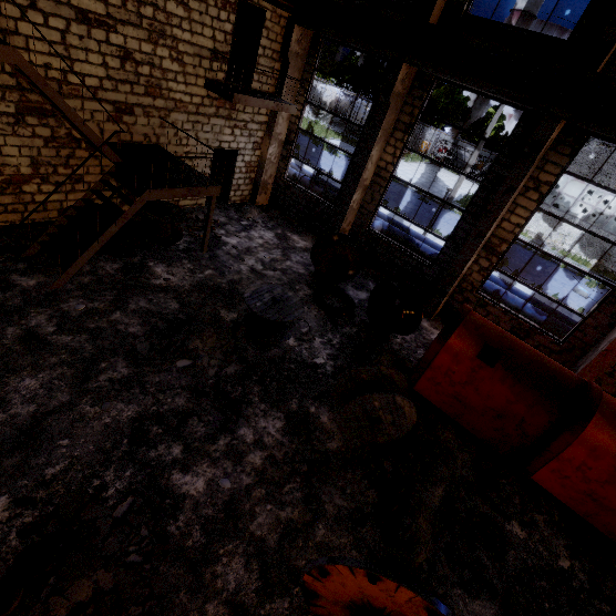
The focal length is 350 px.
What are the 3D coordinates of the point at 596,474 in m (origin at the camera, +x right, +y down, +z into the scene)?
(5.66, 3.27, 7.04)

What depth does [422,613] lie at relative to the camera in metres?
3.71

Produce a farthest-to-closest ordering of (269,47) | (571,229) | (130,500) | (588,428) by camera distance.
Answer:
(571,229), (269,47), (588,428), (130,500)

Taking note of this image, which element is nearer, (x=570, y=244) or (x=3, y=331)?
(x=3, y=331)

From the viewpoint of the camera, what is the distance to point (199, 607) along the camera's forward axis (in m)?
4.46

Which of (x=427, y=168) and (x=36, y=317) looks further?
(x=427, y=168)

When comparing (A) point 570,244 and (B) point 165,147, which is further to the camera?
(A) point 570,244

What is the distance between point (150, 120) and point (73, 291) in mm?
5727

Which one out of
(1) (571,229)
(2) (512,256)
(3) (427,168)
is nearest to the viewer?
(2) (512,256)

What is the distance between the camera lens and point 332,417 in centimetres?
755

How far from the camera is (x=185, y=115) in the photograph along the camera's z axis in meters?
11.1

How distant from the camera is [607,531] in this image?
7.22 m

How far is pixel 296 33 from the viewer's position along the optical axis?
12.0 m

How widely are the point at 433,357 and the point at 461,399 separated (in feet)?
3.77

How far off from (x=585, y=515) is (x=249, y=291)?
8.71m

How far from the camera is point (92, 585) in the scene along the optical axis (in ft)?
13.7

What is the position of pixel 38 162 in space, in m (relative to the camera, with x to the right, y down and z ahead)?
(-6.83, -3.69, 8.89)

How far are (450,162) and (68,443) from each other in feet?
171

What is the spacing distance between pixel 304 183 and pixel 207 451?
50.1 ft

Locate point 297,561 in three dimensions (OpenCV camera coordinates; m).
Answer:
(-0.16, 3.69, 5.18)

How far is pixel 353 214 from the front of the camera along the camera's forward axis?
13.5 m

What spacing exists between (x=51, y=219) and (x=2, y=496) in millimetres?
7886

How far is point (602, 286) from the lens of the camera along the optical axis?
2426 cm
